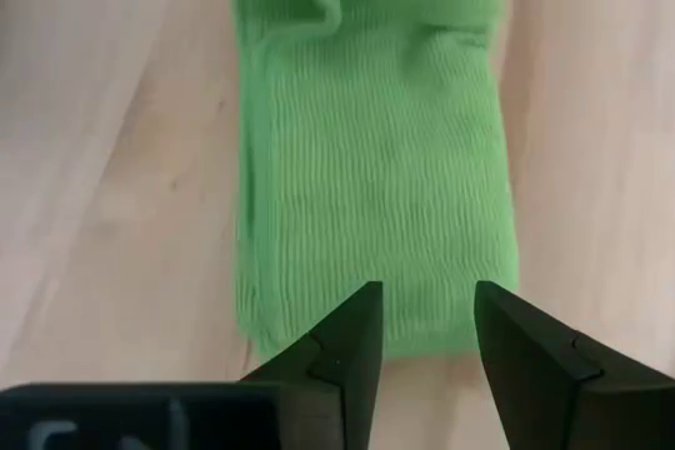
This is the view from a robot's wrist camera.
Measured from the fingertips in the gripper frame, the bright green microfiber towel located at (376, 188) lies 2 cm to the left, 2 cm up and 4 cm forward.
